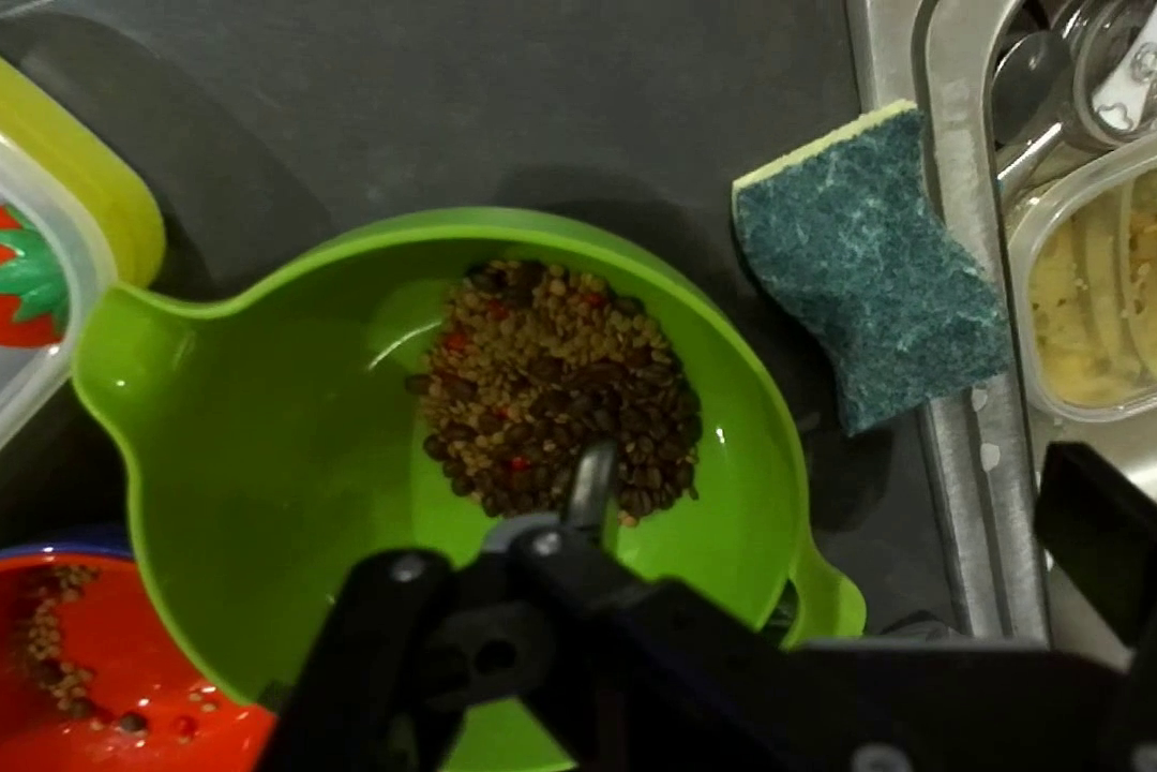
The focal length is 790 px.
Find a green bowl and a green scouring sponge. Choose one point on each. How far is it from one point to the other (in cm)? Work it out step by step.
Green bowl: at (244, 395), depth ≈ 23.6 cm
Green scouring sponge: at (854, 255), depth ≈ 27.3 cm
Difference in the image plane ≈ 19.7 cm
Depth difference = 27.3 - 23.6 = 3.7 cm
Straight-line distance = √(difference in the image plane² + depth difference²) = √(19.7² + 3.7²) = 20.0 cm
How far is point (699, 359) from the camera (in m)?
0.27
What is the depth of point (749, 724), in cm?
7.4
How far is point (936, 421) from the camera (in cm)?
32.5
